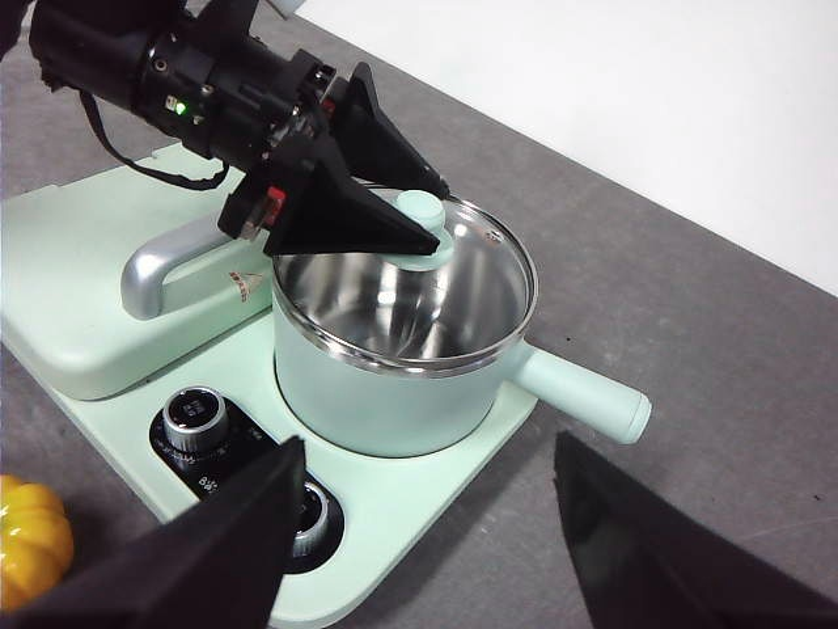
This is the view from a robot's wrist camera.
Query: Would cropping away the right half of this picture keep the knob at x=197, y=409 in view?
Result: yes
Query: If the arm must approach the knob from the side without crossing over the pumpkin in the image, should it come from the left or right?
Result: right
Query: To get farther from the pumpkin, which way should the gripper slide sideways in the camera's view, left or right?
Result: right
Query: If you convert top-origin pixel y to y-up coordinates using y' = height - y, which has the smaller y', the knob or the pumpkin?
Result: the pumpkin
